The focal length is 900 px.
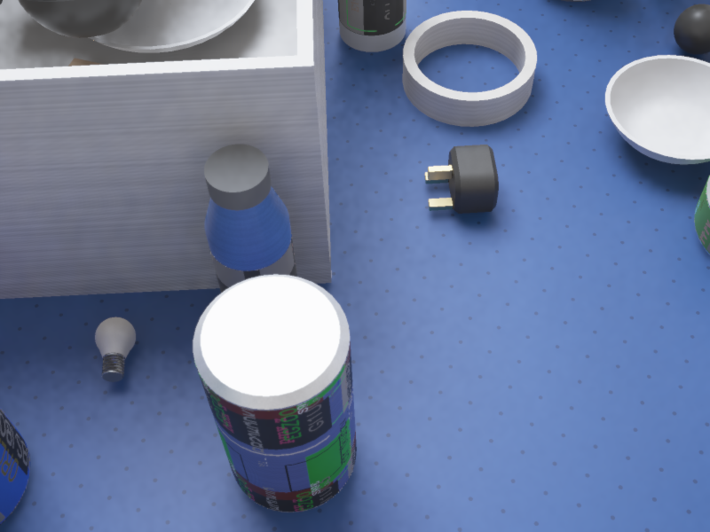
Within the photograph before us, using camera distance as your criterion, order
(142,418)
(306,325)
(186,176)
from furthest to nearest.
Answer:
(142,418)
(186,176)
(306,325)

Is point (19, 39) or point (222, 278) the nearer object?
point (222, 278)

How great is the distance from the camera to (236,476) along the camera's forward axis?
1.477 feet

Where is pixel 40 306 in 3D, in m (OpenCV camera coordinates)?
(-0.186, 0.024, 0.535)

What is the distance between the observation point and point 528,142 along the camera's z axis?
0.602 metres

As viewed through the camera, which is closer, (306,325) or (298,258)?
(306,325)

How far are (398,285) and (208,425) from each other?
13.8cm

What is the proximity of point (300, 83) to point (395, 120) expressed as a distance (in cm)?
21.4

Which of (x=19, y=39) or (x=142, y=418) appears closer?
(x=142, y=418)

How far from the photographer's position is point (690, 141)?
1.946 feet

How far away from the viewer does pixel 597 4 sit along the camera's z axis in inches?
26.85

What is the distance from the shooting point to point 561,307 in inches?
20.69

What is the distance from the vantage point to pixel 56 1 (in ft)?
1.776

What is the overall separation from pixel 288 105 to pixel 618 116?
269 mm

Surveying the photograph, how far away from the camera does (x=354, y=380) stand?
501 millimetres

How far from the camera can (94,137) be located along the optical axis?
433 millimetres

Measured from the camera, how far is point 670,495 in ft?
1.503

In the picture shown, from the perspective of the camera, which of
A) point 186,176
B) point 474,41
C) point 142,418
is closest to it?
point 186,176

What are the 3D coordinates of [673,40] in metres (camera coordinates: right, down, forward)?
(0.231, -0.164, 0.657)

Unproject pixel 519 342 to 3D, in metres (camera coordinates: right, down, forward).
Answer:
(0.093, 0.043, 0.512)

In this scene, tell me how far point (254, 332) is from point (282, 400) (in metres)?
0.033

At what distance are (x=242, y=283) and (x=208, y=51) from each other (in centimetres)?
31.7

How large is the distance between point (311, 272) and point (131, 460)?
0.146 m
